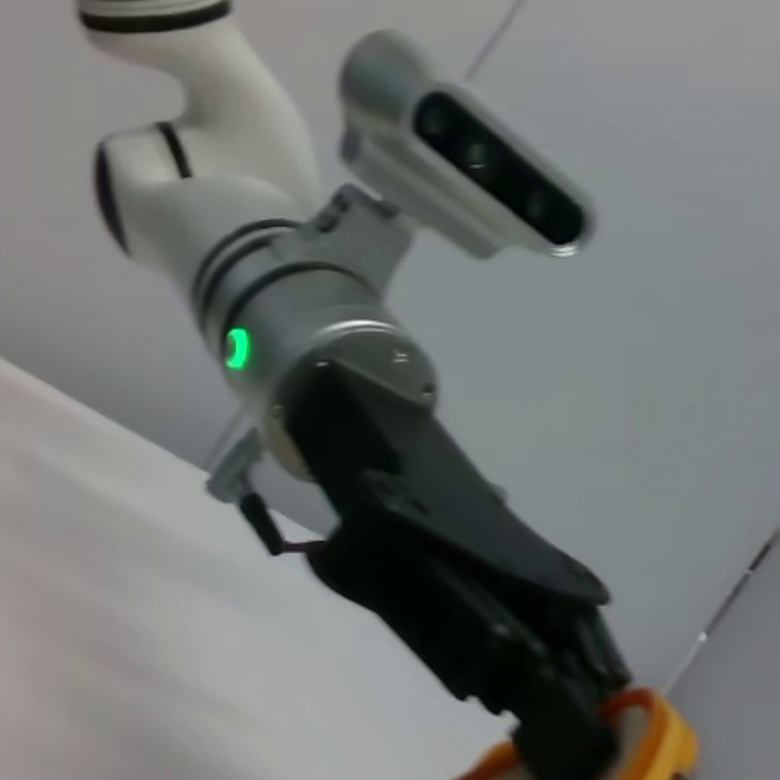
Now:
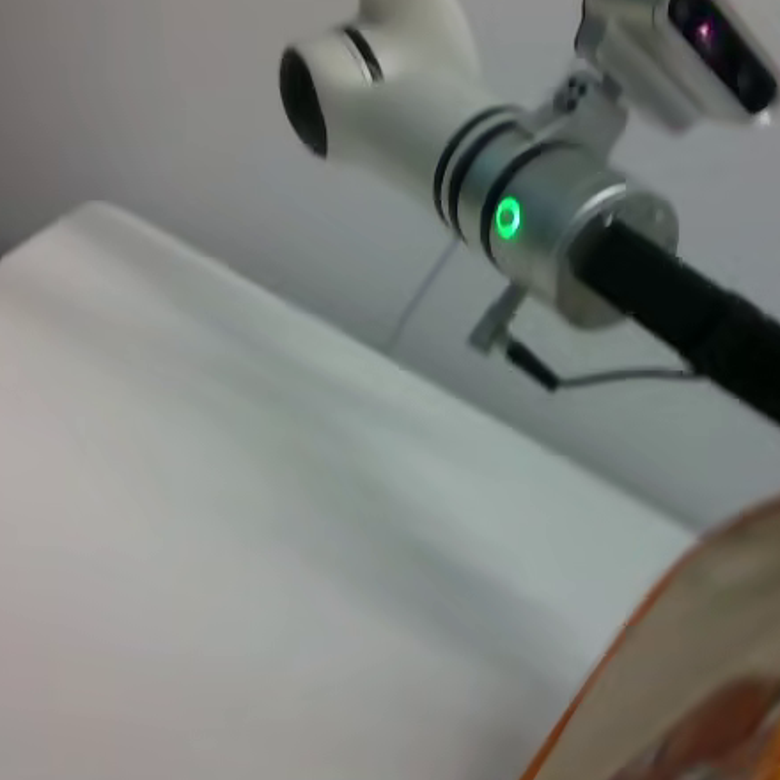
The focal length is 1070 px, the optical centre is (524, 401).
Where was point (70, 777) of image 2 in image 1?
out of view
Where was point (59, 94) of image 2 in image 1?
out of view
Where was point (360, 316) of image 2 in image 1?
[183, 428]
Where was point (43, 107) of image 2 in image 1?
out of view
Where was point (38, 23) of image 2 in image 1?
out of view
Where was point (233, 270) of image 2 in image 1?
[40, 377]
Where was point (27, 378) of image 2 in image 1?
out of view
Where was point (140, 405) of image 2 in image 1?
out of view
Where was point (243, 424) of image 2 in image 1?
[17, 553]
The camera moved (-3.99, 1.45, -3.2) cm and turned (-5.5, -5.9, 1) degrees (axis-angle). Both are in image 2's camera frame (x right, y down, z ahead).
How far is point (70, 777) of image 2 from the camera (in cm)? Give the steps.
Same point in image 1: out of view, so can't triangulate
Depth ≈ 35.9 cm
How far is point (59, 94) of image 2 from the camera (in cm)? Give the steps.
Same point in image 1: out of view, so can't triangulate
Depth ≈ 77.7 cm
